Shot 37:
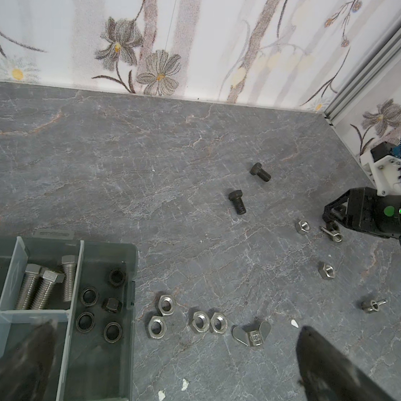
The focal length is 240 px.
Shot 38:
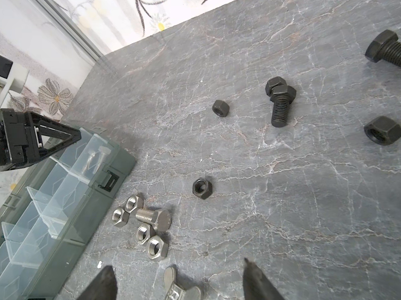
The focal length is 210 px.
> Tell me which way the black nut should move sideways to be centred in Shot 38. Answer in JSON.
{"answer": "left"}
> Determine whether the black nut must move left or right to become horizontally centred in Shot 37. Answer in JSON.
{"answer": "right"}
